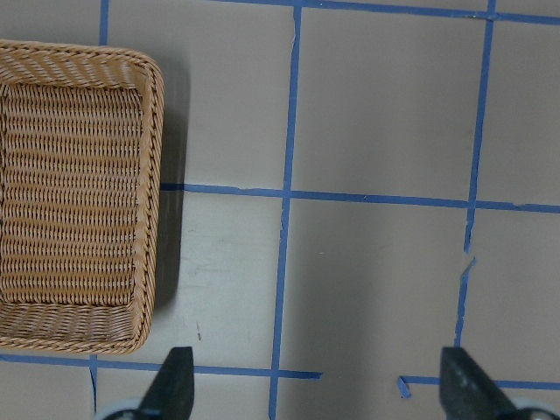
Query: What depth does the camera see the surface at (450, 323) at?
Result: Roughly 53.4 centimeters
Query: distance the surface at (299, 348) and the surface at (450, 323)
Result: Roughly 20.1 centimeters
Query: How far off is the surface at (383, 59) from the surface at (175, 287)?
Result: Roughly 39.2 centimeters
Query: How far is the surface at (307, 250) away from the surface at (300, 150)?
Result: Roughly 12.8 centimeters
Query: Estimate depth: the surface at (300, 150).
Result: Roughly 51.5 centimeters
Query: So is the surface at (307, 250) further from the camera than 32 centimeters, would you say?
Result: Yes
